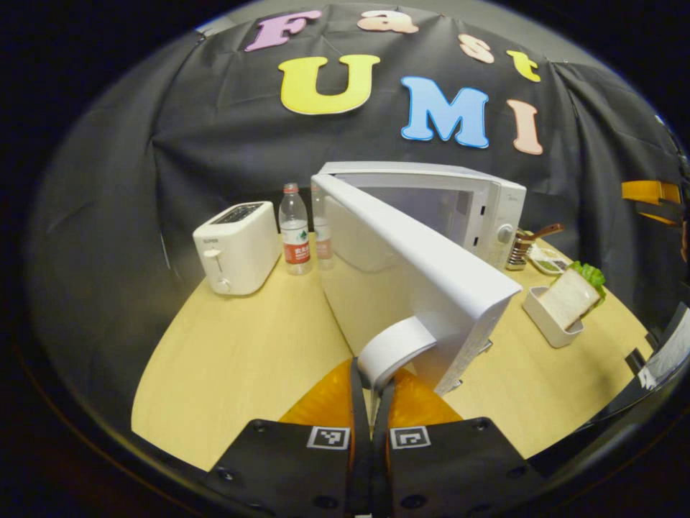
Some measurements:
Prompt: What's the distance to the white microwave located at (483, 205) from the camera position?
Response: around 42.1 centimeters

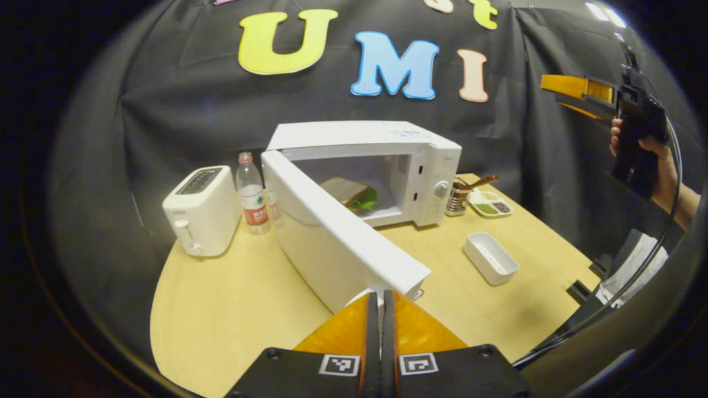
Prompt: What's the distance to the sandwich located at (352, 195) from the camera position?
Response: around 59.4 centimeters

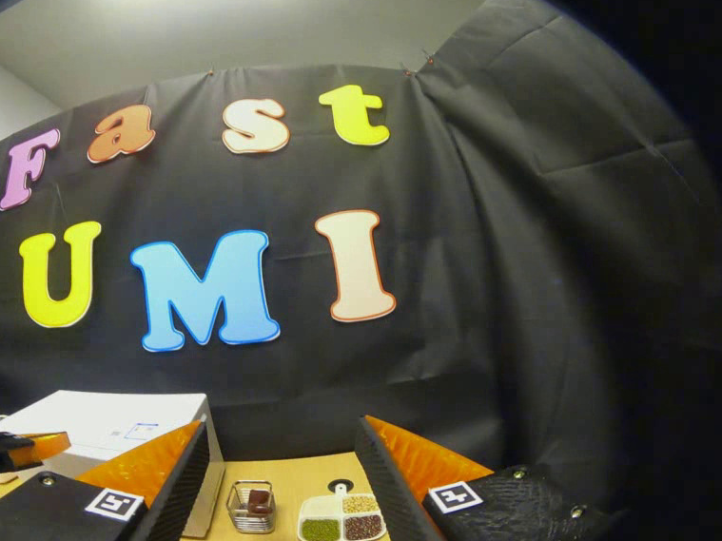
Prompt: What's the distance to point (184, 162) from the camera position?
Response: around 66.4 centimeters

